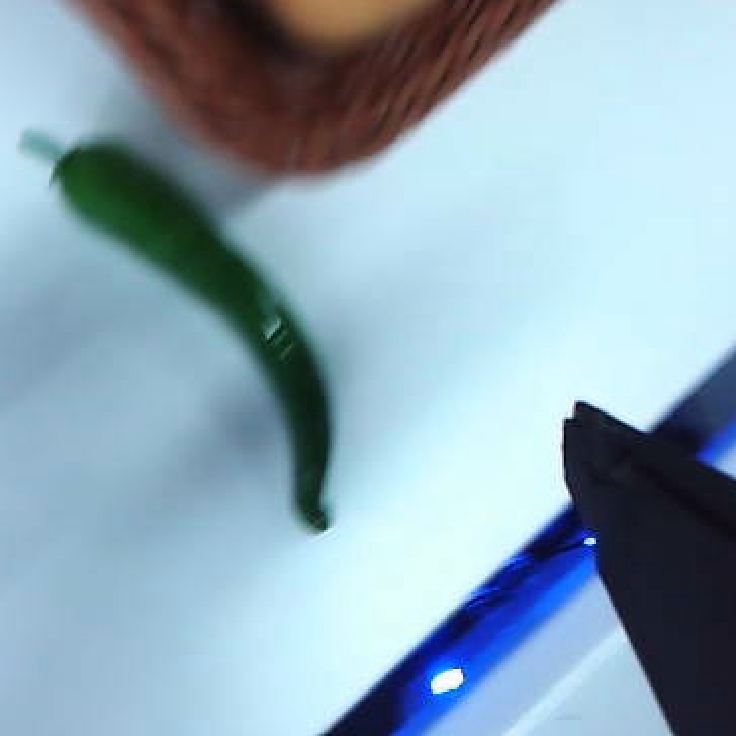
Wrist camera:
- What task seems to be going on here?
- A robot gripper seems to be about to pick up a vegetable, perhaps to put it in the basket.
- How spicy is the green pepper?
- Can't tell from the photo.
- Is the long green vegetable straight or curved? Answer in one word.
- Curved
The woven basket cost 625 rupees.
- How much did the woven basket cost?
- 625 rupees
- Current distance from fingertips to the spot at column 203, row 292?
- about 18.5 centimeters
